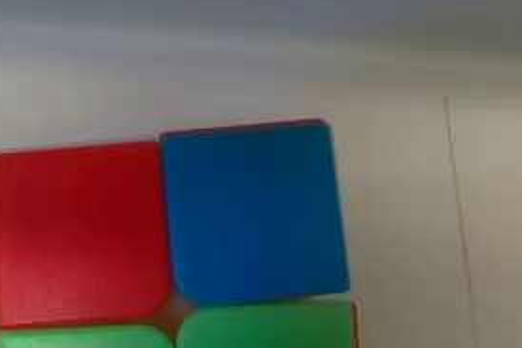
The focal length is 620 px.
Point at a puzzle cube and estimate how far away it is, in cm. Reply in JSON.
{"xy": [252, 188], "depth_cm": 8.4}
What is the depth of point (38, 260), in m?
0.083
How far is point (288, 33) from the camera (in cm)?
19.9
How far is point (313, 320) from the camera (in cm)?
8.1
